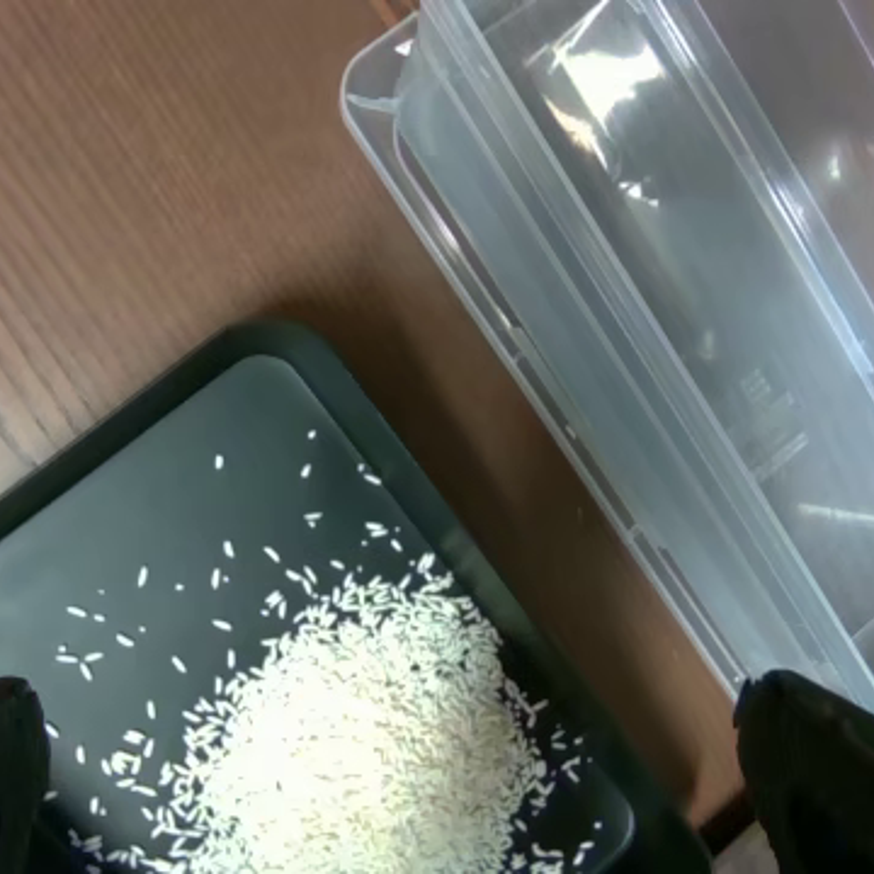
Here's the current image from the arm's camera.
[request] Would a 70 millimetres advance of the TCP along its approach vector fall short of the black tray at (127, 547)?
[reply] Yes.
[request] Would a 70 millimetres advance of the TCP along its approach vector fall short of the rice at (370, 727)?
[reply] Yes.
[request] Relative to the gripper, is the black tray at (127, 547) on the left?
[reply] Yes.
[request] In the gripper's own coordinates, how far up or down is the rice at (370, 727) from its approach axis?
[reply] 153 millimetres down.
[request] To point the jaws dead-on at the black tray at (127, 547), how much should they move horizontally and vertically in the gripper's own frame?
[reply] 89 millimetres to the left and 81 millimetres down.
